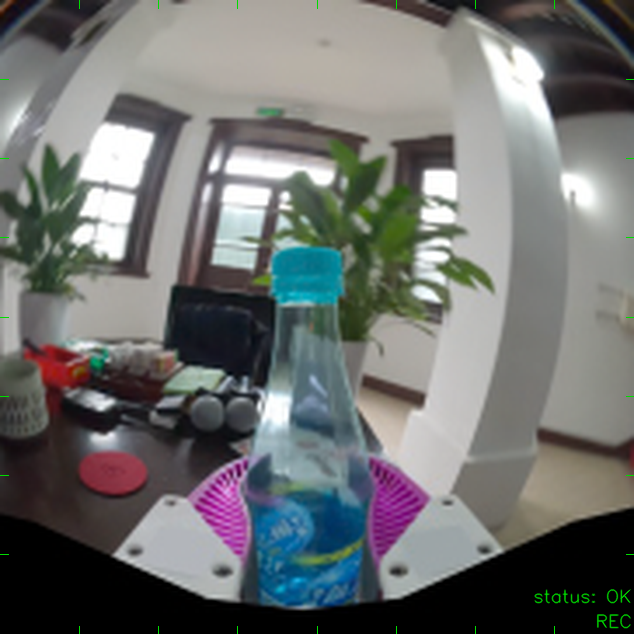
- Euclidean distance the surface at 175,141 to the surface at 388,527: 3.91 metres.
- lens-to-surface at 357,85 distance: 2.45 metres.
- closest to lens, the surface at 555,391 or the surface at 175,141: The surface at 555,391.
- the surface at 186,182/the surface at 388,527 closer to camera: The surface at 388,527.
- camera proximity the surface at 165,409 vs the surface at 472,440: The surface at 165,409.
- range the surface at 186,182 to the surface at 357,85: 2.20 metres.
